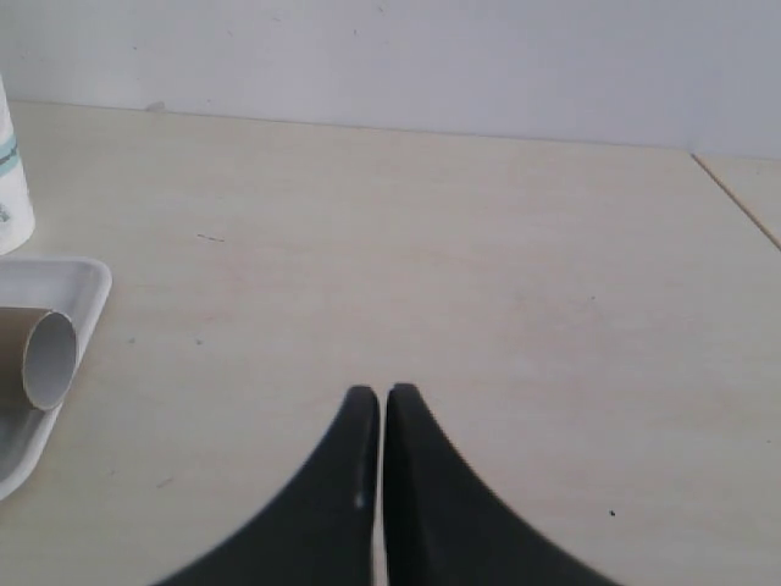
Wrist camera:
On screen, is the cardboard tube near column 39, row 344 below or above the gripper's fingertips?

Above.

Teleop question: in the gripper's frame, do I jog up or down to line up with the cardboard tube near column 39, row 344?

Down.

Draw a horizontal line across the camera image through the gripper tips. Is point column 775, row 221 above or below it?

Above.

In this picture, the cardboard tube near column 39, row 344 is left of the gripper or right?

Left.

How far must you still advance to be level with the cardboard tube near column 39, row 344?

176 mm.

